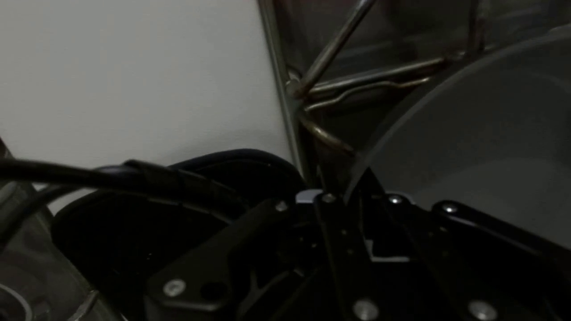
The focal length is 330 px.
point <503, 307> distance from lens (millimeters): 71
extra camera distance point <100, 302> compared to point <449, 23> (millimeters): 40
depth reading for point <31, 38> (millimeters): 176
